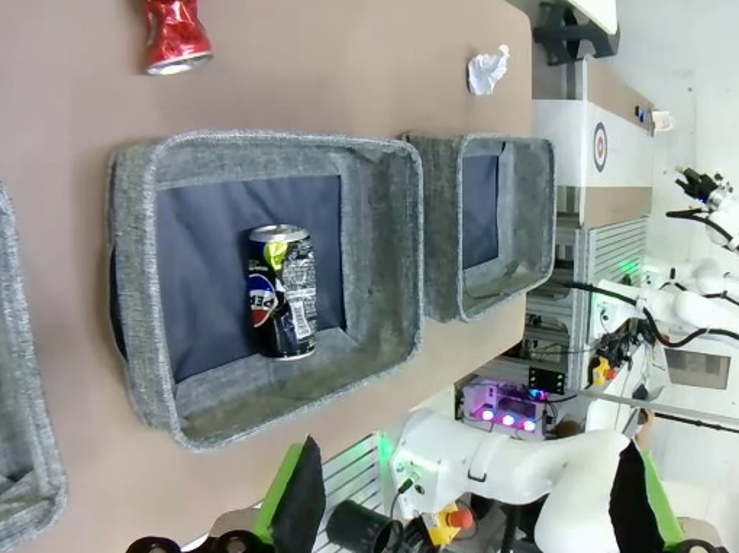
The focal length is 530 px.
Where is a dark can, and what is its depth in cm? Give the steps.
Location: (281, 293)
Endpoints: (278, 224), (284, 359)
Apparent span = √((284 - 278)² + (359 - 224)²) = 135 px
Real span ≈ 11.5 cm
Depth = focal length × real span / apparent span = 530 × 11.5 / 135 = 45.1 cm
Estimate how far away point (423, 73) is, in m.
0.600
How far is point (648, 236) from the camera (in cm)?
267.5
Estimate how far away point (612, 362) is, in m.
2.013
